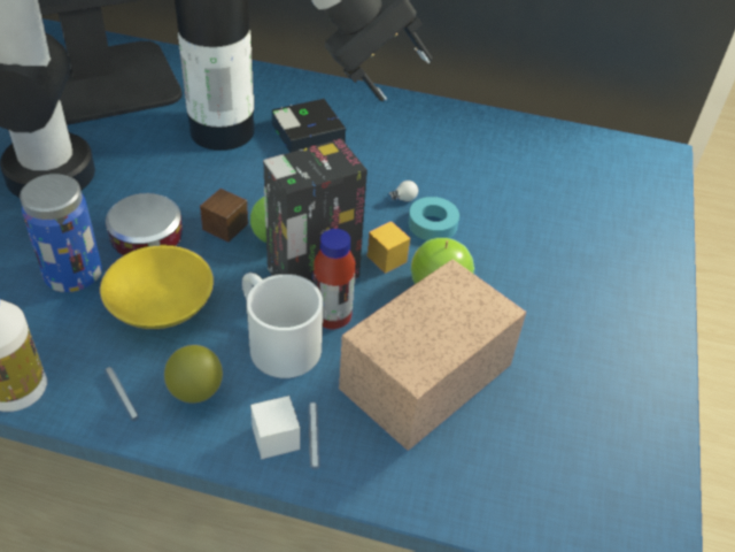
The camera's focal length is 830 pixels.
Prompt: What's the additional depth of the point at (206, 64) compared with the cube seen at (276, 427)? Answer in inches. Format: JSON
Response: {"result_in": 9.7}

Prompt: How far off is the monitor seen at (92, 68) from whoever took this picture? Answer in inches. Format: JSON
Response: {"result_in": 46.6}

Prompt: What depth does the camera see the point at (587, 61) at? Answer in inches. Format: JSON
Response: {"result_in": 47.8}

